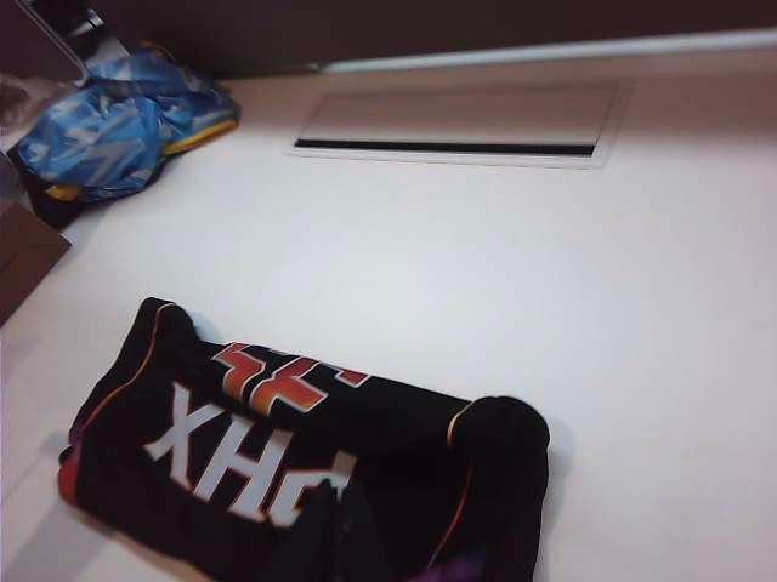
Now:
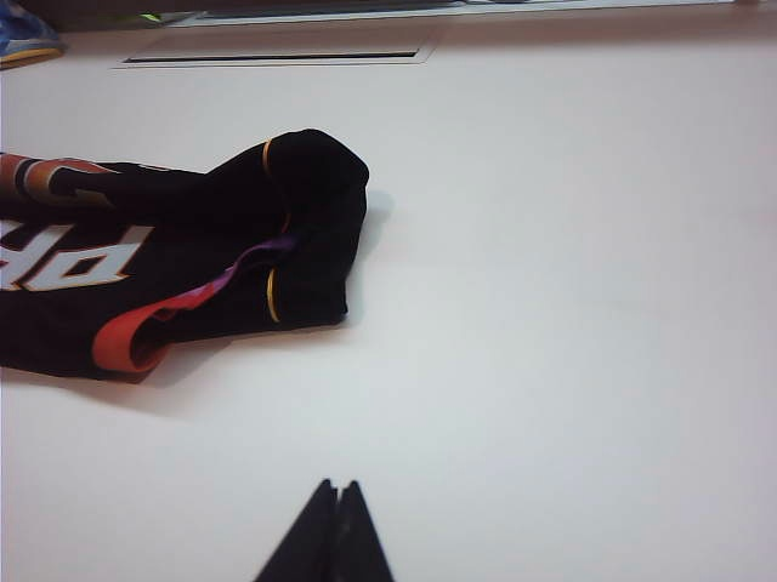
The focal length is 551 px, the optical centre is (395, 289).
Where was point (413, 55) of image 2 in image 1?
[591, 151]
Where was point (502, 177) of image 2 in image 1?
[698, 421]
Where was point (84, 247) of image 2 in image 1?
[305, 469]
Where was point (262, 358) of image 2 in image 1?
out of view
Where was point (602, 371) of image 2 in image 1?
out of view
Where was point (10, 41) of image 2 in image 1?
[194, 120]
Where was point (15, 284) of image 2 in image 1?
[260, 511]
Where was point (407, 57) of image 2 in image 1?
[584, 157]
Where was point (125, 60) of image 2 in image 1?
[297, 140]
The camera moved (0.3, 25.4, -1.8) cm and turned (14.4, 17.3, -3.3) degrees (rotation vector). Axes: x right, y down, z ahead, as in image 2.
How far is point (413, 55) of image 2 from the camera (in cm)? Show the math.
Same point in image 1: (591, 151)
Lens distortion: small
Corrected for the turn = (591, 151) rotated by (-14.4, -17.3, 3.3) degrees = (417, 303)
Parallax in y = 303 - 55 = 248 px
Pixels from centre = 303 - 289 = 14 px
Depth = (focal length × move down - pixels from centre × move ahead) / parallax = (551 × 25.4 - 14 × (-1.8)) / 248 = (13995.4 - (-25.2)) / 248 = 14020.6 / 248 = 56.5 cm
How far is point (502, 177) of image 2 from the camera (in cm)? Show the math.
Same point in image 1: (698, 421)
Lens distortion: small
Corrected for the turn = (698, 421) rotated by (-14.4, -17.3, 3.3) degrees = (513, 569)
Parallax in y = 569 - 177 = 392 px
Pixels from centre = 569 - 289 = 280 px
Depth = (focal length × move down - pixels from centre × move ahead) / parallax = (551 × 25.4 - 280 × (-1.8)) / 392 = (13995.4 - (-504)) / 392 = 14499.4 / 392 = 37.0 cm
